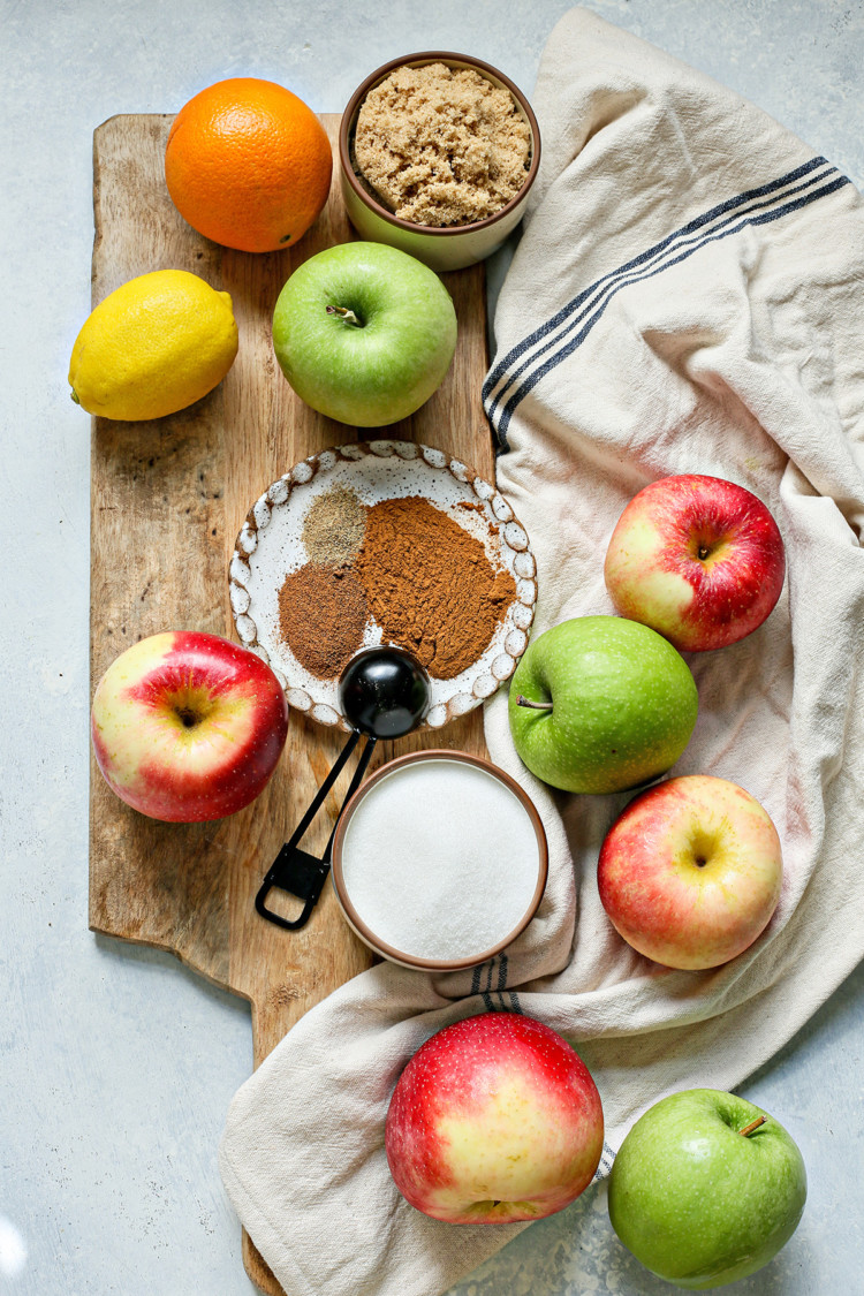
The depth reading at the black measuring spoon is 55.9 cm.
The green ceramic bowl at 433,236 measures 8.1 cm across.
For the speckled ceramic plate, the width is 12.9 cm.
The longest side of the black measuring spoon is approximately 12.2 cm.
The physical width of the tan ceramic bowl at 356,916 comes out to 8.7 cm.
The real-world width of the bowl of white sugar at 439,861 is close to 8.7 cm.
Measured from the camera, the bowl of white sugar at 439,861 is 54.7 cm away.
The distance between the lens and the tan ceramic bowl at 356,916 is 54.6 cm.
